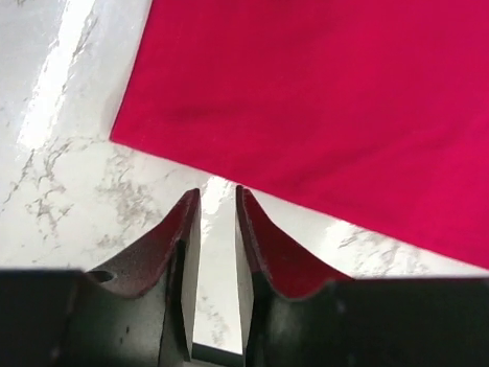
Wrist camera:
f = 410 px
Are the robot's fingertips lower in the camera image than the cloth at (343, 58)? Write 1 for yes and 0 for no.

1

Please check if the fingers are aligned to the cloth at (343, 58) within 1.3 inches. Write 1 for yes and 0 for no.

0

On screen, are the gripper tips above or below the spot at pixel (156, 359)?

above

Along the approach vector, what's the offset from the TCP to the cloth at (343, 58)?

3.5 inches

